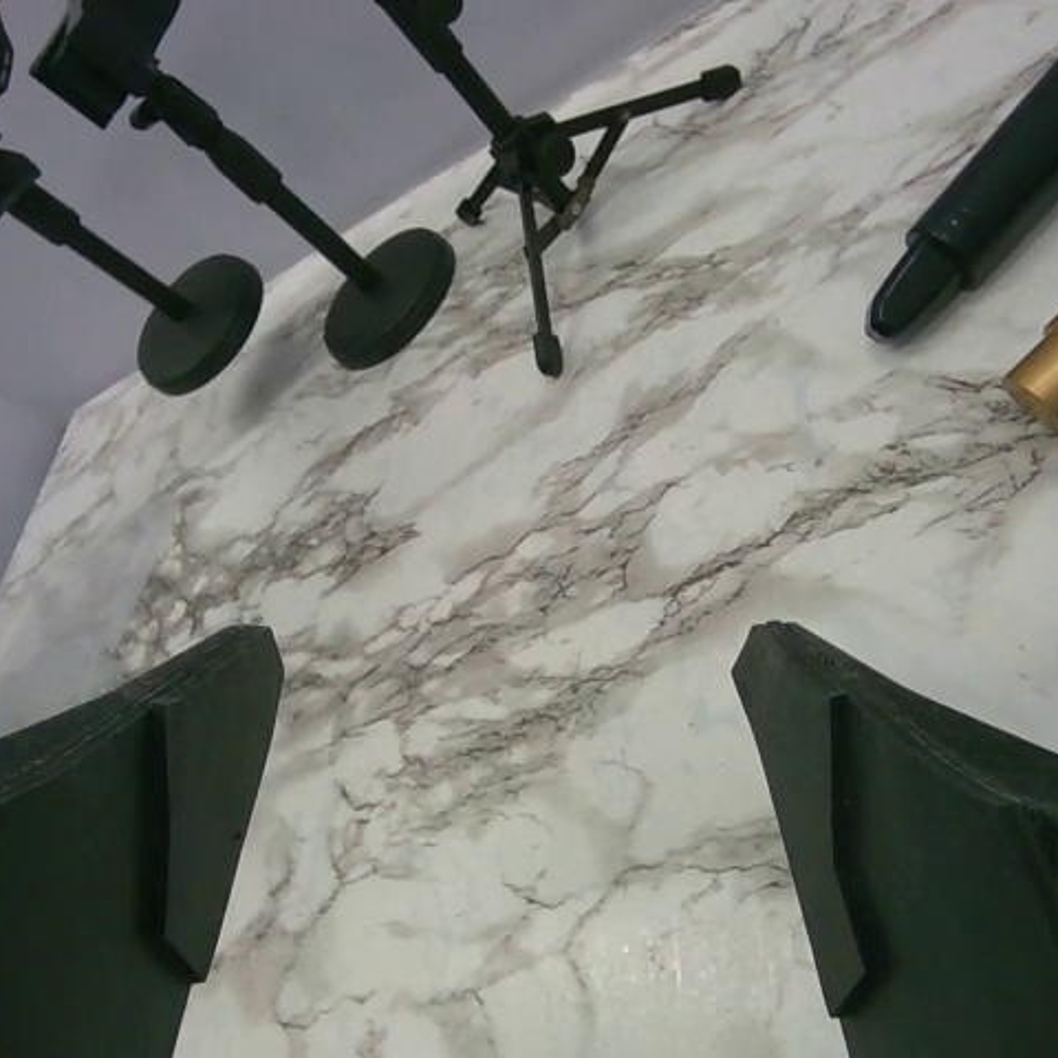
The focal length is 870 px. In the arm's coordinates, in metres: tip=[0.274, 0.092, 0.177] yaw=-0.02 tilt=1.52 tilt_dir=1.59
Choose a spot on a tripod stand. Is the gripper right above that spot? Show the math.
Tripod stand: pixel (532, 148)
Where the gripper would land: (847, 863)
Error right in the picture ≈ -0.063 m
Error up in the picture ≈ 0.355 m
Picture right, in the arm's axes = (cos(yaw), sin(yaw)) = (cos(-0.02), sin(-0.02)) = (1.000, -0.020)
Picture up, in the arm's axes = (-sin(yaw), cos(yaw)) = (0.020, 1.000)
Move = error right * picture right + error up * picture up = -0.063 * (1.000, -0.020) + 0.355 * (0.020, 1.000) = (-0.056, 0.356) m
New position = tip + move = (0.274, 0.092) + (-0.056, 0.356) = (0.218, 0.448) m
Length of the move = sqrt((-0.056)^2 + 0.356^2) = 0.360 m
Lined up (within 0.02 m)? 0.360 >= 0.02, so no
